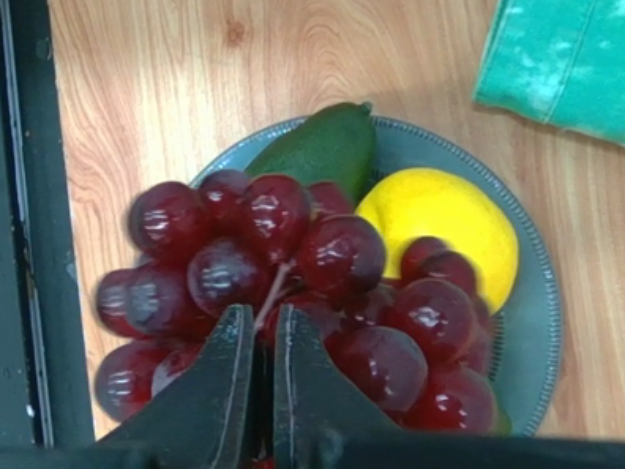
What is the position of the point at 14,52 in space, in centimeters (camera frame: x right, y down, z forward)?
(-18.9, -11.5, 41.8)

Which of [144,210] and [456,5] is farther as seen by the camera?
[456,5]

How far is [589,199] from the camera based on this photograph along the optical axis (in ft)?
1.18

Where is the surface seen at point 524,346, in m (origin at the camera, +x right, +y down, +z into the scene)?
(0.105, 0.056, 0.345)

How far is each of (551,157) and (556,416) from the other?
0.13 metres

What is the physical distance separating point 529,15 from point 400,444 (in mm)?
351

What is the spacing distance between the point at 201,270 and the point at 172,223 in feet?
0.05

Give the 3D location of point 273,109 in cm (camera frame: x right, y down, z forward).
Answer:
(-2.3, -7.1, 38.7)

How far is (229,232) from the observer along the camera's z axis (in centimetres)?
17.2

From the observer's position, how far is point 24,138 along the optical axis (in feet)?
1.36

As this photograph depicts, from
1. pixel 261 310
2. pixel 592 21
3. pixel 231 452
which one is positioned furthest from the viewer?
pixel 592 21

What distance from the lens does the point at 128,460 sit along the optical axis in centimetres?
3.5

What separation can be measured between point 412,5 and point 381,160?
0.09 m

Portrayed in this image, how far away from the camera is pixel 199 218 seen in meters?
0.17

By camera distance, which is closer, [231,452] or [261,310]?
[231,452]

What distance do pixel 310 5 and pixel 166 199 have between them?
24.8cm

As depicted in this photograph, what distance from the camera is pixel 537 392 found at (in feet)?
1.12

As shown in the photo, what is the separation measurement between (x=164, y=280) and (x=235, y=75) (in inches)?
9.72

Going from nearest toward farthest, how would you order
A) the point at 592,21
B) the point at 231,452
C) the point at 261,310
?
the point at 231,452 → the point at 261,310 → the point at 592,21

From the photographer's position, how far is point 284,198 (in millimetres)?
168

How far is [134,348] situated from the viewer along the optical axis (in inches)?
6.22

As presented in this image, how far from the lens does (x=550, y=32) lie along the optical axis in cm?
34.6
